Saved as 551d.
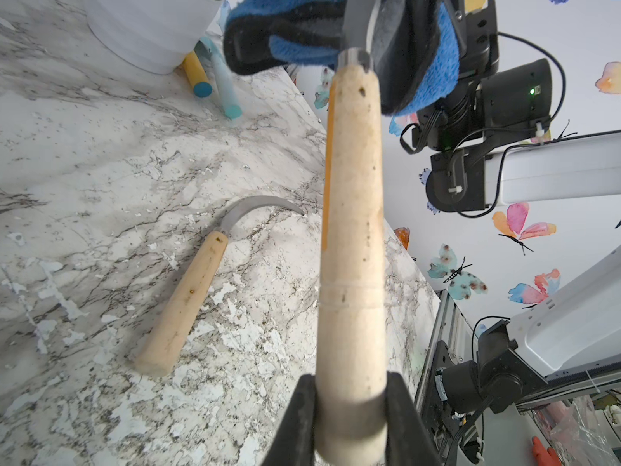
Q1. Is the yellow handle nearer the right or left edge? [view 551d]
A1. Left

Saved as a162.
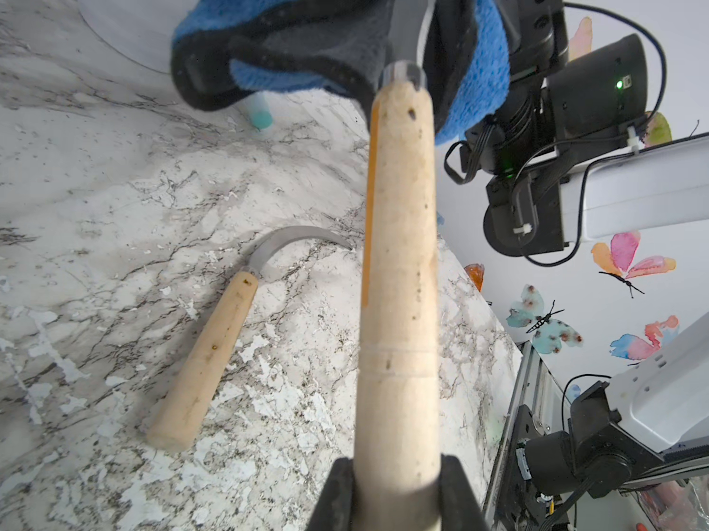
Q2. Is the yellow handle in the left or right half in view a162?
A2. Left

